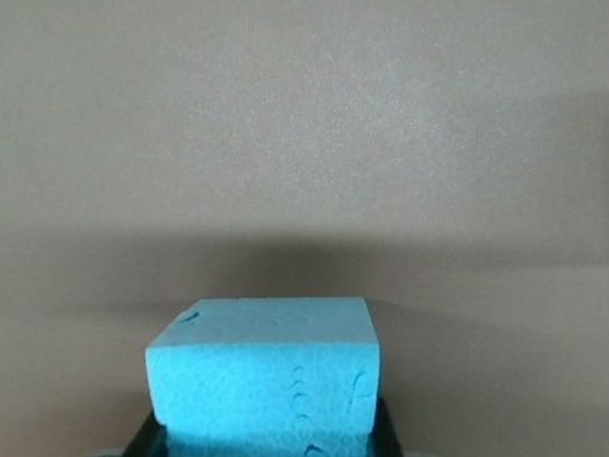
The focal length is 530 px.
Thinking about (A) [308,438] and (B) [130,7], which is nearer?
(A) [308,438]

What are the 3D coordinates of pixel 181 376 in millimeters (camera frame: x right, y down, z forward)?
(-31, 37, 132)

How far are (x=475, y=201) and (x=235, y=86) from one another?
94 millimetres

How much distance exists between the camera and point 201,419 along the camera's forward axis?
13.4 centimetres

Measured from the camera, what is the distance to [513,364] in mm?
189

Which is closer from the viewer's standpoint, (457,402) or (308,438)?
(308,438)

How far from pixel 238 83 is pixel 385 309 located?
9.6 cm

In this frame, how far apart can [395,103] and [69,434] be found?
170 mm

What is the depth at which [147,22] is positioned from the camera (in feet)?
0.604

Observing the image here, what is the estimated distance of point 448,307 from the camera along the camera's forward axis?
188 mm

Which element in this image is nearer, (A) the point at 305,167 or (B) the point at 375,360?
(B) the point at 375,360

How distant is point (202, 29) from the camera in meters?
0.184

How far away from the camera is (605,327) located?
0.187m

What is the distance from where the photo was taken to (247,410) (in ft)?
0.439

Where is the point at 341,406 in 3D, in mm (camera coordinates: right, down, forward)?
(9, 45, 134)

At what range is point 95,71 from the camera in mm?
186

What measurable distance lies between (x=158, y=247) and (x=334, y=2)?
0.350ft

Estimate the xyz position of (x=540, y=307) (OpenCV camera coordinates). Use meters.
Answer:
(0.084, 0.028, 0.187)

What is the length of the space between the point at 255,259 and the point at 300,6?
0.091 meters

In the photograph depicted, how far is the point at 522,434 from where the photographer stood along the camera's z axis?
19.1 centimetres

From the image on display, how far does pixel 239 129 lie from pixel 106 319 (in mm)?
84
